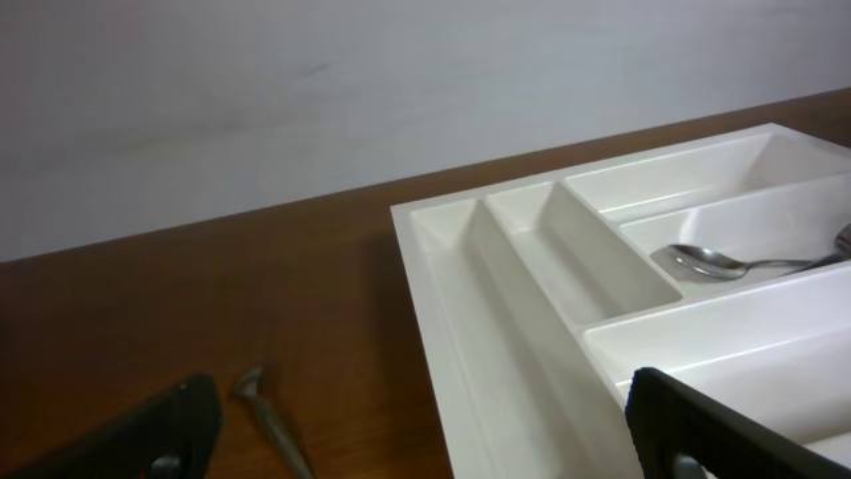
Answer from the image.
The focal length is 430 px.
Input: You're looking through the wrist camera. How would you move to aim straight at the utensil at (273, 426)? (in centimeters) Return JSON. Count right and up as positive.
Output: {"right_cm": -10.3, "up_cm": -16.8}
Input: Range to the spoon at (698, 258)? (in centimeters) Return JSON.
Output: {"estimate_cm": 36.3}
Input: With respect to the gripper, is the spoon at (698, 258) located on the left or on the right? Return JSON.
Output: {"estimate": "right"}
